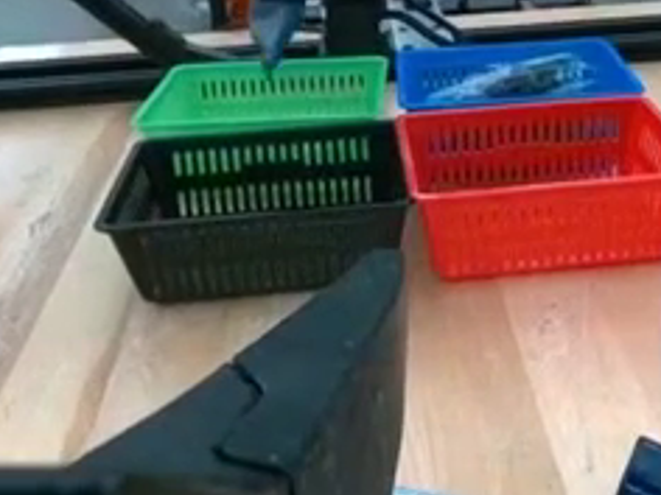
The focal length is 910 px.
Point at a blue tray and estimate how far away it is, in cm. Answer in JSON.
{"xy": [429, 68], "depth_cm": 62.3}
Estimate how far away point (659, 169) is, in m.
0.505
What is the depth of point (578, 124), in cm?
54.4
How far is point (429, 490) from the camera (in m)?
0.339
